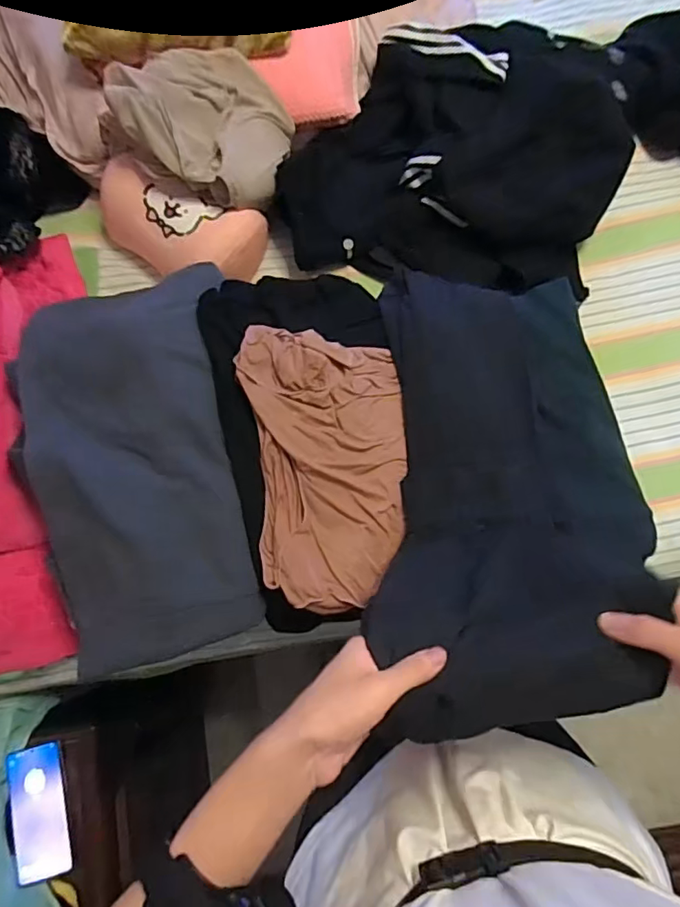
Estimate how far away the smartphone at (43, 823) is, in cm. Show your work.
Edge pixels: (29, 747), (45, 882)
Real span parallel to the image plane: about 17.9 cm
Apparent span = sqrt((45 - 29)^2 + (882 - 747)^2) = 136 px
Focal length: about 530 px
Distance = focal length * real span / apparent span = 530 * 17.9 / 136 = 69.8 cm
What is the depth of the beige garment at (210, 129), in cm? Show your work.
Edge pixels: (104, 128), (295, 128)
Real span parallel to the image plane: about 28.5 cm
Apparent span = 295 - 104 = 191 px
Distance = focal length * real span / apparent span = 530 * 28.5 / 191 = 79.1 cm
